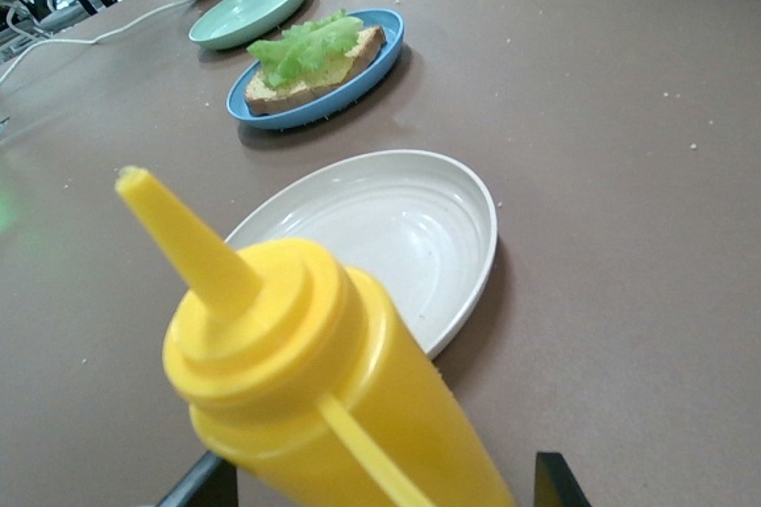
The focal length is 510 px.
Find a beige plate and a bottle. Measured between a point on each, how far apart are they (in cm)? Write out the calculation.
Beige plate: at (382, 236), depth ≈ 32.9 cm
Bottle: at (350, 408), depth ≈ 8.9 cm
Difference across the image ≈ 5.1 cm
Depth difference = 32.9 − 8.9 = 24.0 cm
Straight-line distance = √(difference across the image² + depth difference²) = √(5.1² + 24.0²) = 24.5 cm
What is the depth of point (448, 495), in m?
0.128
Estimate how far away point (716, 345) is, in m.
0.213
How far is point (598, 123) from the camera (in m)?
0.337
